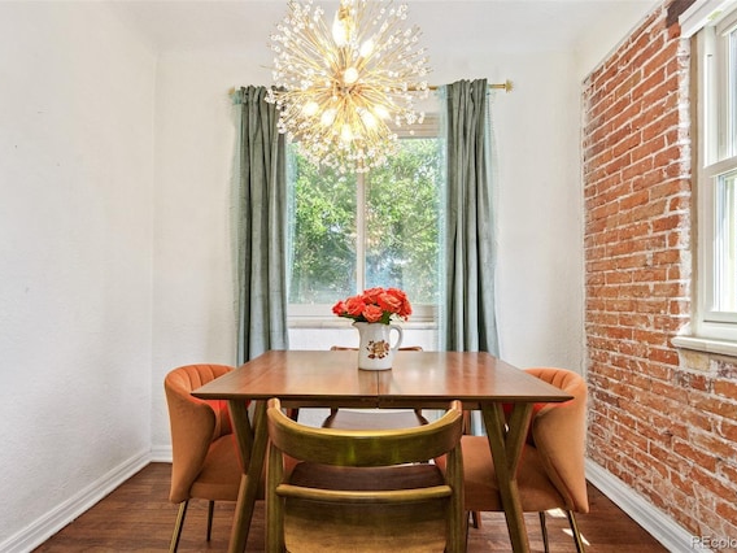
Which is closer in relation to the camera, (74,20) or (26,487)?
(26,487)

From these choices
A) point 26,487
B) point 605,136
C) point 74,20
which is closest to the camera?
point 26,487

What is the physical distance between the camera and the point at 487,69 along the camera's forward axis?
2.82m

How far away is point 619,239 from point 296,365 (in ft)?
6.05

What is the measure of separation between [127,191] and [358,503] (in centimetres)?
236

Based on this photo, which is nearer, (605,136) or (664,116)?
(664,116)

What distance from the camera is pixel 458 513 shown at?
1059 mm

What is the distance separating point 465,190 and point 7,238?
2.31 metres

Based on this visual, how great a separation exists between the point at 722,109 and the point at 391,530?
2.06m

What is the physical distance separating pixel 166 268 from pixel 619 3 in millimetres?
3090

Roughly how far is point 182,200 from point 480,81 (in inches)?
82.1

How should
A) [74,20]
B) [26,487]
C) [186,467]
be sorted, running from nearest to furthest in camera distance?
[186,467], [26,487], [74,20]

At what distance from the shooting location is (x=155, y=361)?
2.78 metres

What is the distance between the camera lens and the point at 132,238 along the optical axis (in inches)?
101

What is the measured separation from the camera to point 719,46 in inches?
70.4

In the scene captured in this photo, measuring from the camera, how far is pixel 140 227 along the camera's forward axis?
266 cm

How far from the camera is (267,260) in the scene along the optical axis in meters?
2.67

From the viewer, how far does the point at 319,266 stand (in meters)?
2.87

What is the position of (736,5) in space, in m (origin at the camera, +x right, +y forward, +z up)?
(1.42, 1.67, 1.05)

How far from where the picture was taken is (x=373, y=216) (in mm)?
2863

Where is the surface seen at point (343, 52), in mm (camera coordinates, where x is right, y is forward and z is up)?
(-102, 1688, 893)

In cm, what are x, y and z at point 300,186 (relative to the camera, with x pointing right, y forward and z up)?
(-46, 285, 61)

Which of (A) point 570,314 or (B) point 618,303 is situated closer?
(B) point 618,303
